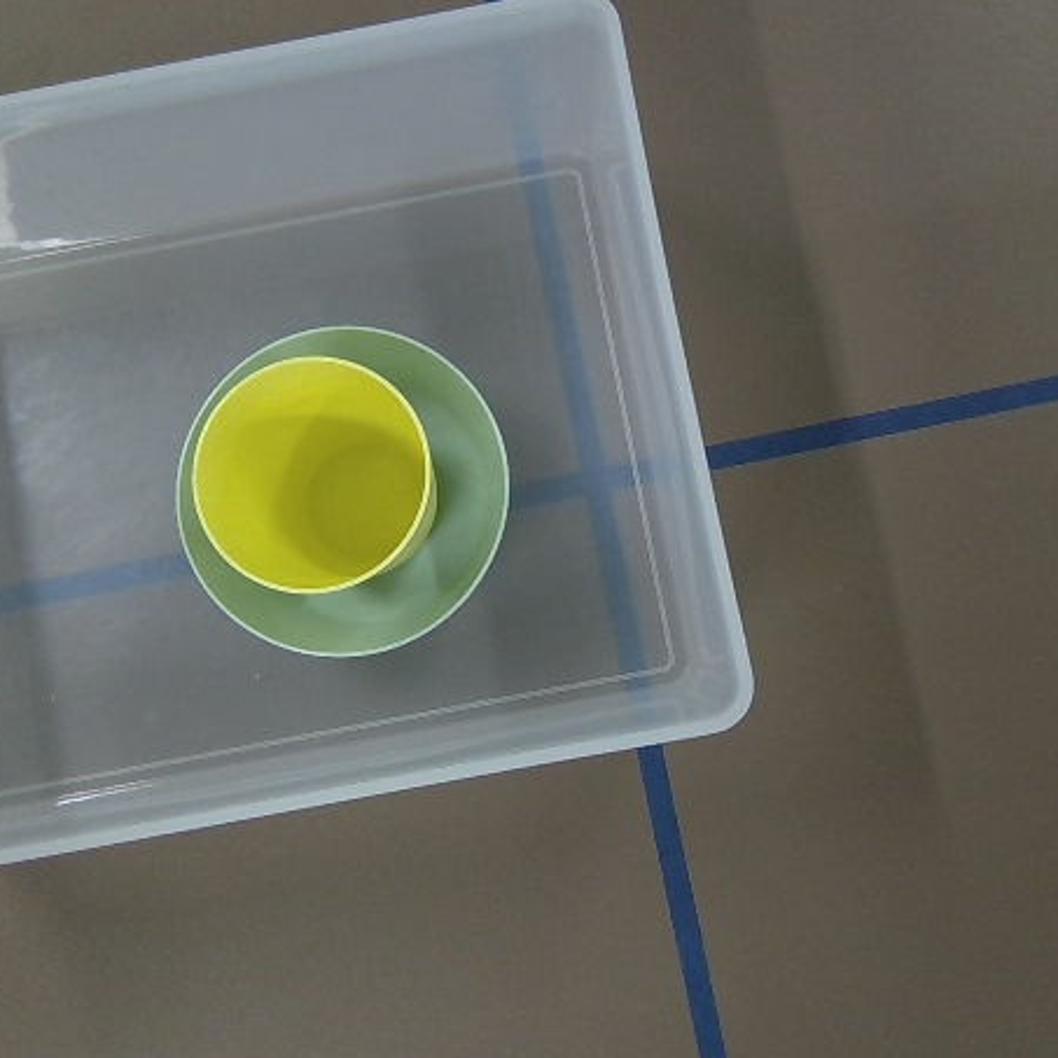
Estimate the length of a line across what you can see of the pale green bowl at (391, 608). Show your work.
True size ≈ 11.8 cm
Edges: (343, 328), (343, 655)
Size in pixels = 655 - 328 = 327 px
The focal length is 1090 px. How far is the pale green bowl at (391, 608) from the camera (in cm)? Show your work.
Depth = focal length × true size / size in pixels = 1090 × 11.8 / 327 = 39.3 cm
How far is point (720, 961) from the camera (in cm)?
40.8
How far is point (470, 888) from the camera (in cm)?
41.2
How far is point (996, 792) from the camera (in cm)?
41.3
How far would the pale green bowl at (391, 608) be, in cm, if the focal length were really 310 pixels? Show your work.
Depth = focal length × true size / size in pixels = 310 × 11.8 / 327 = 11.2 cm
